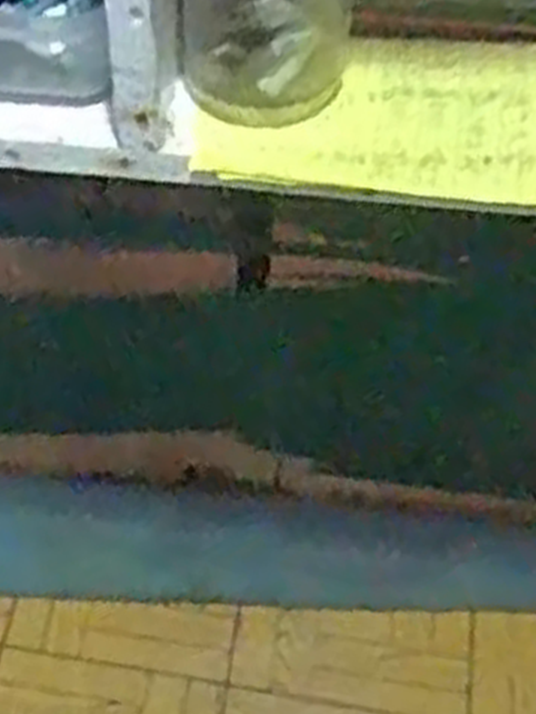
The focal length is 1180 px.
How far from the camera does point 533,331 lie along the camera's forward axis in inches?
43.96

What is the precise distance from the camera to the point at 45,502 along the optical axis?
1.193 metres

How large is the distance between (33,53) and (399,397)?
0.683 meters

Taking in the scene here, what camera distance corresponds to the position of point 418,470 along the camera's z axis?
3.845 ft

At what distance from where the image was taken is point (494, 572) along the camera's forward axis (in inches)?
46.87

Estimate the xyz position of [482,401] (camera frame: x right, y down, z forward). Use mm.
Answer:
(205, 44, 1146)

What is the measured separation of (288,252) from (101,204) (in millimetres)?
151

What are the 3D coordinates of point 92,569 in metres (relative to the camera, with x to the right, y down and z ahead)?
(-0.182, 0.220, 1.205)

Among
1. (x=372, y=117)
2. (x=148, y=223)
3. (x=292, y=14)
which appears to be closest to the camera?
(x=292, y=14)

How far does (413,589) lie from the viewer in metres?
1.197

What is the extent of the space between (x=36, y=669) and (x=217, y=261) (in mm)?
413

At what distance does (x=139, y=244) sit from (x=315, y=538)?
0.384m

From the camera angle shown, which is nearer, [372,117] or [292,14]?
[292,14]

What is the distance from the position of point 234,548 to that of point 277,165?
0.717m

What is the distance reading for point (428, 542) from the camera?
3.899ft

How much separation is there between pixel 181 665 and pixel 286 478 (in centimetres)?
21.6

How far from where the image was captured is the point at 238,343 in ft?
3.664

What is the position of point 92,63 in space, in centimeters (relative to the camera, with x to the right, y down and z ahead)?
(-7.9, -13.1, 53.9)

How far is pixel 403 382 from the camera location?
1.141 metres

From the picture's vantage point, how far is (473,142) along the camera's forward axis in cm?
53.6

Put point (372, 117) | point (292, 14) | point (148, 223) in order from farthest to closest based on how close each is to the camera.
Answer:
1. point (148, 223)
2. point (372, 117)
3. point (292, 14)
